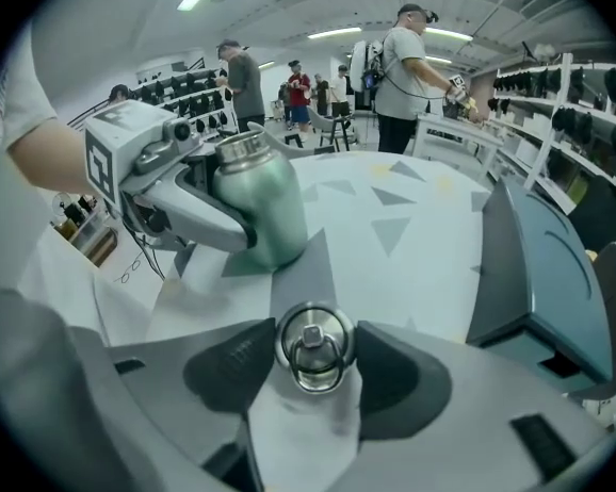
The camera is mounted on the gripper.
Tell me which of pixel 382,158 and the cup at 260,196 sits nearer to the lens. the cup at 260,196
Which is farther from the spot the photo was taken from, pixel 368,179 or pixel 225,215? It would be pixel 368,179.
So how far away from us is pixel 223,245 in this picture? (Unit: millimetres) It's 102 millimeters away.
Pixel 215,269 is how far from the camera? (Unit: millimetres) 177 millimeters, roughly.
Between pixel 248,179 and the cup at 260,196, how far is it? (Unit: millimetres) About 14 millimeters, straight-line.
